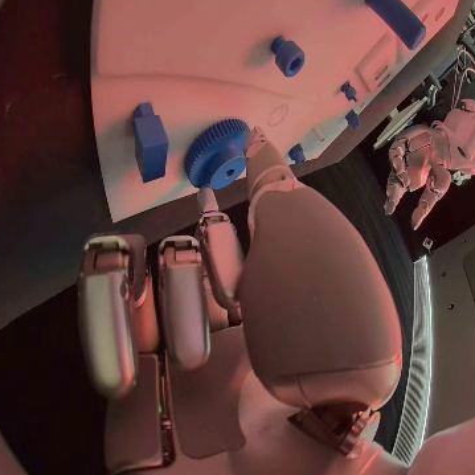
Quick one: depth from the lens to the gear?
Around 124 mm

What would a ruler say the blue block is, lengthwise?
Around 31 mm

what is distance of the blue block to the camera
Around 64 mm

